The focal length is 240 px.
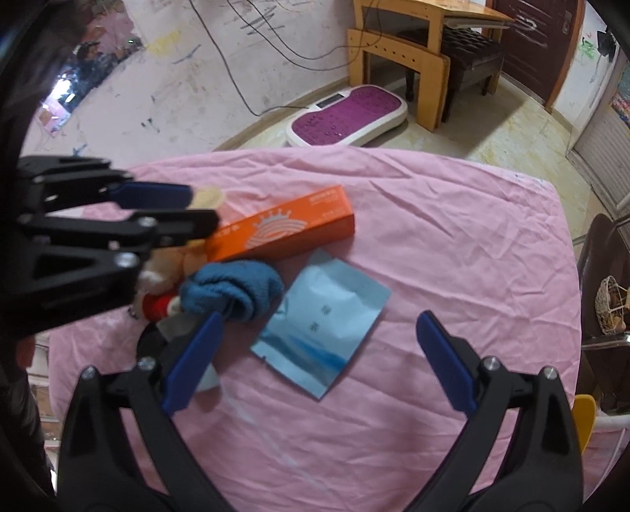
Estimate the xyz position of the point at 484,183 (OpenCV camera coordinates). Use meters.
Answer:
(0.128, -0.050, 0.151)

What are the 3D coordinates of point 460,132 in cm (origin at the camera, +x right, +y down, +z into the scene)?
(81.8, -67.3, 111.7)

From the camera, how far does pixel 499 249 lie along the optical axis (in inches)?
5.17

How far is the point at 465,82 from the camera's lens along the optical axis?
863mm

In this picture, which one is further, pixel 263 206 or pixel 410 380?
pixel 263 206

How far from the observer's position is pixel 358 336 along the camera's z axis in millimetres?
117

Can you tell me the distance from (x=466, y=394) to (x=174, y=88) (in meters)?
1.27

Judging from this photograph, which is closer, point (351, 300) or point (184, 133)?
point (351, 300)

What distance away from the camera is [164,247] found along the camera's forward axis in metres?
0.10

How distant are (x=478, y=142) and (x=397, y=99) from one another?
53.3 centimetres

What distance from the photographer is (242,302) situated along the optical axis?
0.12 meters

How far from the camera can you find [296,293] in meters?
0.13

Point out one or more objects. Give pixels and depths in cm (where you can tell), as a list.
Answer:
- blue cloth (236,292): 11.6 cm
- wire basket (610,305)
- sachet (323,331): 12.1 cm

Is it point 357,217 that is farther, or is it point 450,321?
point 357,217

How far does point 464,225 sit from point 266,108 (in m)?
1.36

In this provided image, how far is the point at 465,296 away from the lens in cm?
12.5

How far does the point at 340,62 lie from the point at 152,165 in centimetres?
147.1

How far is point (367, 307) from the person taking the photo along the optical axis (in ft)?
0.41
